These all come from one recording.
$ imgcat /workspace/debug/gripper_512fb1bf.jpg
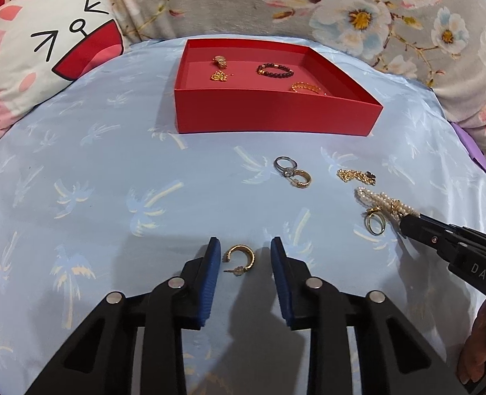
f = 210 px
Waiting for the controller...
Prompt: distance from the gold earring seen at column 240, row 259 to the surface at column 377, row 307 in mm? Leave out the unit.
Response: 86

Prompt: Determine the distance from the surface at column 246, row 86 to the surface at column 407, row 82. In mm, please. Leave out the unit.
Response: 558

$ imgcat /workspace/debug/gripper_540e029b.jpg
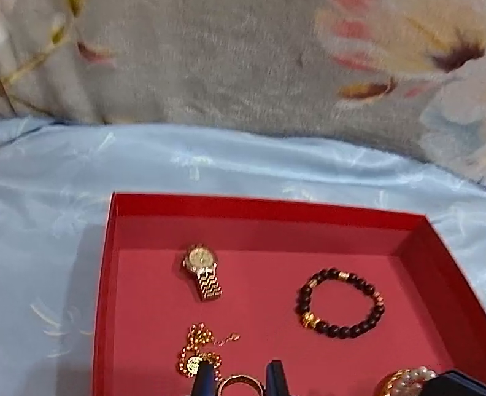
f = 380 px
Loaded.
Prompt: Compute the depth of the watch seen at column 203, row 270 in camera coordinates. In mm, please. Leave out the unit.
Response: 236

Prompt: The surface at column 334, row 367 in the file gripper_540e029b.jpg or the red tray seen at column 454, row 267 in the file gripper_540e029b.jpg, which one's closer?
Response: surface at column 334, row 367 in the file gripper_540e029b.jpg

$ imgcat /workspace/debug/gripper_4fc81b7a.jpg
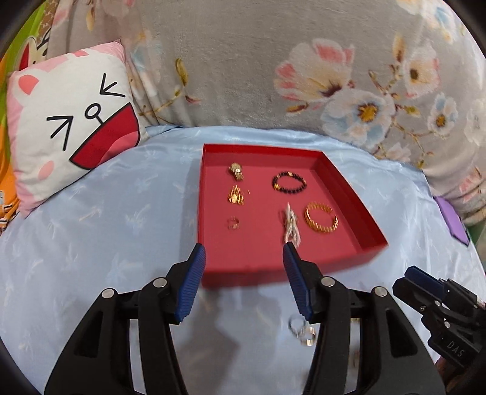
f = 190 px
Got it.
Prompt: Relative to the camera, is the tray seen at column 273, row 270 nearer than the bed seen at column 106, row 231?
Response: yes

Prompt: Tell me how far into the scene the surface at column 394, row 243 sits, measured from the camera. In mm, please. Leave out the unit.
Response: 249

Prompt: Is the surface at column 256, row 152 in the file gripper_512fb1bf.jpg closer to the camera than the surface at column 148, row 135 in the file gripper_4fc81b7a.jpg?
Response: yes

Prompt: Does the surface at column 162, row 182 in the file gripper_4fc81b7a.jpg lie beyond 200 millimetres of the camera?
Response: yes

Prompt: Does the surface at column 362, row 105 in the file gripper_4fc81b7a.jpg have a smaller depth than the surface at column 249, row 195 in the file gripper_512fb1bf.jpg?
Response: no

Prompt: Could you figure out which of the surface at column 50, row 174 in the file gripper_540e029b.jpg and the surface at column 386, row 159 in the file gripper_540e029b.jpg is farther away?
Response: surface at column 386, row 159 in the file gripper_540e029b.jpg

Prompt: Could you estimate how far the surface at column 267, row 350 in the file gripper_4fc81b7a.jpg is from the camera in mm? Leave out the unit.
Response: 135

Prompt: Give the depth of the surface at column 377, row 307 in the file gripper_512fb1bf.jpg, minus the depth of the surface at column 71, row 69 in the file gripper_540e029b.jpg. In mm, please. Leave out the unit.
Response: -274

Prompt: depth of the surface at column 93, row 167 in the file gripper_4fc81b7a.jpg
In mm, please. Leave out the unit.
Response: 290

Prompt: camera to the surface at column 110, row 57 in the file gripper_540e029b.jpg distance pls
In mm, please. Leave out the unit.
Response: 326

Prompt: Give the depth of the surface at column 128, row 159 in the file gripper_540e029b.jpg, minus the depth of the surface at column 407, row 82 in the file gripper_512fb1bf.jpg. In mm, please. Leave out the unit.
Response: -111

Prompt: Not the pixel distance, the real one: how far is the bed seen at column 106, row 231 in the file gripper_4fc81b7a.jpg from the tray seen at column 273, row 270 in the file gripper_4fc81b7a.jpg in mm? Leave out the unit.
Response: 224

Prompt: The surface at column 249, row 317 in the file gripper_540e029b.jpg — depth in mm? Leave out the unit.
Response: 229

